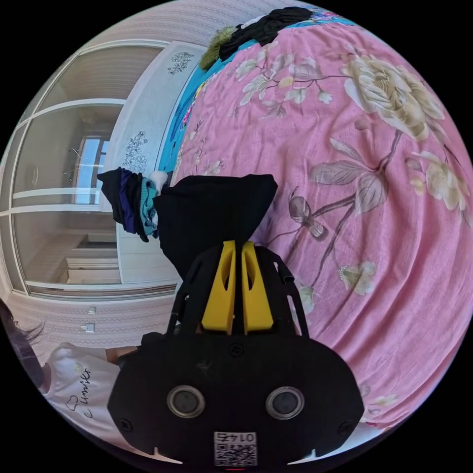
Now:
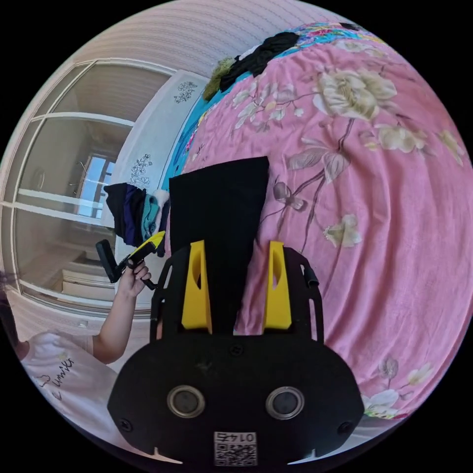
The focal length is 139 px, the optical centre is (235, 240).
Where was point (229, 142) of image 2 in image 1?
[233, 123]
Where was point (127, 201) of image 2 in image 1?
[122, 188]
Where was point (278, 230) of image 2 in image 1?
[290, 253]
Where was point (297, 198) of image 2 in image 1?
[317, 221]
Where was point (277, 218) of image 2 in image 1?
[290, 238]
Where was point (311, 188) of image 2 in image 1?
[335, 214]
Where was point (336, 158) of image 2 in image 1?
[373, 185]
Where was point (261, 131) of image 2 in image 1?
[274, 114]
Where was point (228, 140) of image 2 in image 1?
[232, 120]
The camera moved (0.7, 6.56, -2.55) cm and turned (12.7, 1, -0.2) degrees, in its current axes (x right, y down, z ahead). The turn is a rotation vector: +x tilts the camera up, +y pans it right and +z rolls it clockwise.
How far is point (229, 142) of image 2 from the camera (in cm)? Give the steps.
Same point in image 1: (233, 123)
Lens distortion: too large to triangulate
Depth ~ 32.5 cm
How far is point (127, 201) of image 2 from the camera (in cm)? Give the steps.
Same point in image 1: (122, 188)
Lens distortion: too large to triangulate
Depth ~ 56.1 cm
